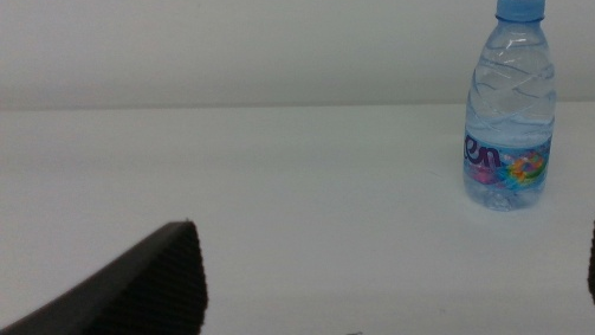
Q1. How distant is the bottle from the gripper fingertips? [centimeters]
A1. About 27.5 centimeters.

